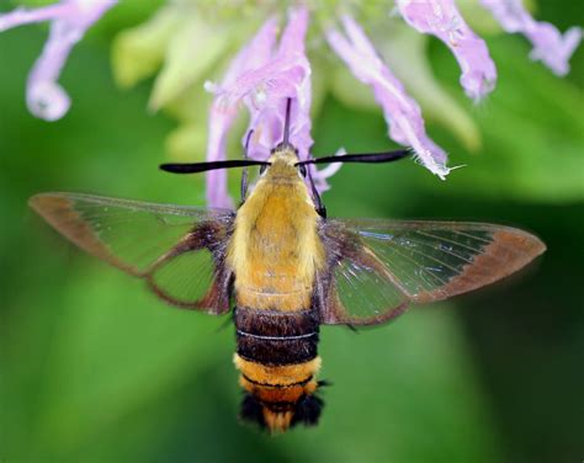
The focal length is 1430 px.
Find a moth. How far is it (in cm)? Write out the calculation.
Pixel: (285, 266)
Endpoints: (30, 203), (532, 259)
Size in pixels = √((532 - 30)² + (259 - 203)²) = 505 px
Physical size ≈ 4.2 cm
Depth = focal length · physical size / size in pixels = 1430 · 4.2 / 505 = 11.9 cm
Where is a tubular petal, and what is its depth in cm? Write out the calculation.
Pixel: (387, 95)
Endpoints: (343, 17), (444, 177)
Size in pixels = √((444 - 343)² + (177 - 17)²) = 189 px
Physical size ≈ 1.6 cm
Depth = focal length · physical size / size in pixels = 1430 · 1.6 / 189 = 12.1 cm
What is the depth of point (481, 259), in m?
0.11
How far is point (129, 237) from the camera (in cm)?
12.1
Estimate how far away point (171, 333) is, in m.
0.15
